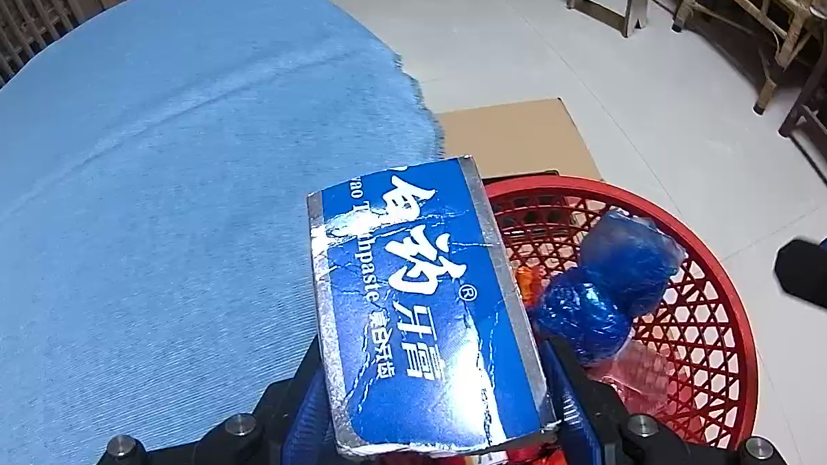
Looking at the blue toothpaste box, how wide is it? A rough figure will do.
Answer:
approximately 5 centimetres
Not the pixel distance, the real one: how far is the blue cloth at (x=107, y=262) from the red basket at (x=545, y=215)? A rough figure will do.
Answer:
approximately 28 centimetres
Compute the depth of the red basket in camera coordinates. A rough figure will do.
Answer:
approximately 28 centimetres
